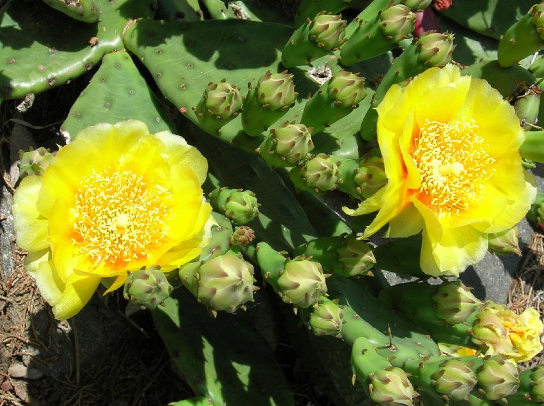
Find the true width of the yellow cactus flower at (448, 168).
Answer: Around 8.8 cm.
Which sits further from the lens, the flat cactus segment at (205, 57) or the flower petal at (29, 216)?
Answer: The flat cactus segment.
Please work out how wide the flat cactus segment at (205, 57) is.
Answer: Around 7.7 cm.
Looking at the picture, what's the actual width of the flower center at (119, 217)?
Answer: Around 4.4 cm.
